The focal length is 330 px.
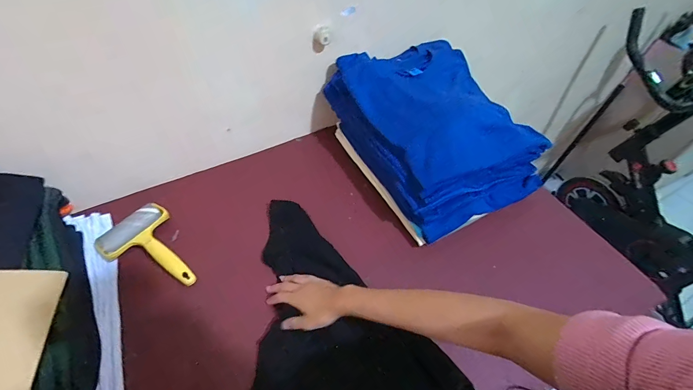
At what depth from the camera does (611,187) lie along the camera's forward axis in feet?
4.53

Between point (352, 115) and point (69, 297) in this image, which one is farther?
point (352, 115)

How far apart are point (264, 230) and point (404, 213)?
0.26 meters

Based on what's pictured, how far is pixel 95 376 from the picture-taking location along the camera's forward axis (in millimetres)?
428

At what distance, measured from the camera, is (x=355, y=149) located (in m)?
0.69

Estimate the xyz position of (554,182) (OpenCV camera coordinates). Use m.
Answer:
(1.207, -0.075, 1.891)

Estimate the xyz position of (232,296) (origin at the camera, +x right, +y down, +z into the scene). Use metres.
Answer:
(-0.191, 0.170, 0.546)

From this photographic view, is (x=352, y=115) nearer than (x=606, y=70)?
Yes

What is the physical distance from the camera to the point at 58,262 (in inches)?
18.17

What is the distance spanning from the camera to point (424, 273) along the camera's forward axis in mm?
577

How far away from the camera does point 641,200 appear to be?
1.30m

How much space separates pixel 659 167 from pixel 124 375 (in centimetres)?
167.0

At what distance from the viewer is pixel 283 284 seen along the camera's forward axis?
51.8 centimetres

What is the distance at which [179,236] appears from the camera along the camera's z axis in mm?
600

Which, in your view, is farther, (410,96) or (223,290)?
(410,96)

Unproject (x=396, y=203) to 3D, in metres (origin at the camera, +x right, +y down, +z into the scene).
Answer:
(0.093, 0.015, 0.609)

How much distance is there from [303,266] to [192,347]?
0.20 m

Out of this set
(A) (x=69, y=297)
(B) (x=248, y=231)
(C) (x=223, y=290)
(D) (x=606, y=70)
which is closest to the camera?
(A) (x=69, y=297)

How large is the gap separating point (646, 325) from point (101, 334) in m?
0.62

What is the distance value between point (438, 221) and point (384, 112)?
8.74 inches

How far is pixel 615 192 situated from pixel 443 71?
1.21 m

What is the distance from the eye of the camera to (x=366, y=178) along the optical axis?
67.2 centimetres

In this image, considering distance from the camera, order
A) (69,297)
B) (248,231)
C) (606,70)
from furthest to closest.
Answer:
(606,70)
(248,231)
(69,297)
